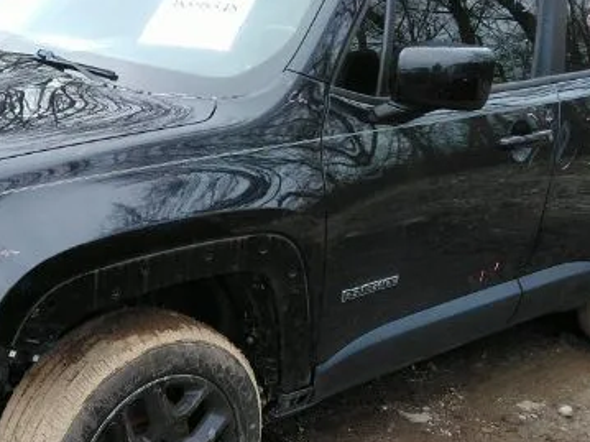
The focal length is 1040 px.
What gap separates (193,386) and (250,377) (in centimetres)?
20

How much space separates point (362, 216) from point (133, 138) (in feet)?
2.69

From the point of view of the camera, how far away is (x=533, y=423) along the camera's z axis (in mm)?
4264

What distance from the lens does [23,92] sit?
293 centimetres

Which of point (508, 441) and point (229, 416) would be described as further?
point (508, 441)

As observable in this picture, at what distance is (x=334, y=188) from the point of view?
306cm

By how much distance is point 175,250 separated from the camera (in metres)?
2.66

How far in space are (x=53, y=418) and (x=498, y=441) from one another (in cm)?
210

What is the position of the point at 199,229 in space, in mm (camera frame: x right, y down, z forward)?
(-250, 22, 2697)

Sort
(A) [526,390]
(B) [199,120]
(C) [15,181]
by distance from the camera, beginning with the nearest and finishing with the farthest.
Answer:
(C) [15,181]
(B) [199,120]
(A) [526,390]

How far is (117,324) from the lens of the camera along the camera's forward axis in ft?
8.87

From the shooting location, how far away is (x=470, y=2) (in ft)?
11.8

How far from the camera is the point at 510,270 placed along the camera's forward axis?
3918mm

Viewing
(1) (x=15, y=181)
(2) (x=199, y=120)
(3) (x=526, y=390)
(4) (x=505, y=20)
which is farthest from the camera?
(3) (x=526, y=390)

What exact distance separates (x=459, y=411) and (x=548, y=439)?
13.7 inches

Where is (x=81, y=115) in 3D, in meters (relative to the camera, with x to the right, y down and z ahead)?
(-0.58, -0.29, 2.77)

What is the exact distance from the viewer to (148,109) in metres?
2.89

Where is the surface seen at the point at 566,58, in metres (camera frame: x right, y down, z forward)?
(0.99, -0.60, 4.00)

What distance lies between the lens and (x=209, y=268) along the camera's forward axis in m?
2.77

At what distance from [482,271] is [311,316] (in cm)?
90

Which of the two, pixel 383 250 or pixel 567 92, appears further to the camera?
pixel 567 92

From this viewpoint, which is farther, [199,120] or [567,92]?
[567,92]

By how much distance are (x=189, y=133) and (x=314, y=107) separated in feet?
1.43
